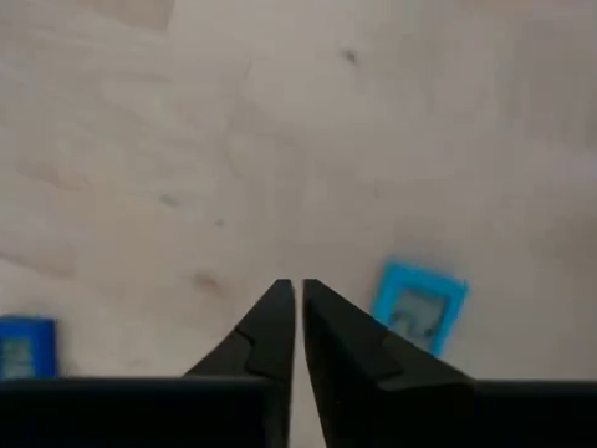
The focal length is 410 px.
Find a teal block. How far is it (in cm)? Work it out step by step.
Location: (418, 306)
Endpoints: (377, 286), (454, 321)
Size in pixels = √((454 - 377)² + (321 - 286)²) = 85 px
True size ≈ 3.6 cm
Distance from the camera = focal length · true size / size in pixels = 410 · 3.6 / 85 = 17.4 cm
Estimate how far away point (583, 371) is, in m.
0.182
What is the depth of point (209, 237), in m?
0.211
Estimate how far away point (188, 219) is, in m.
0.213
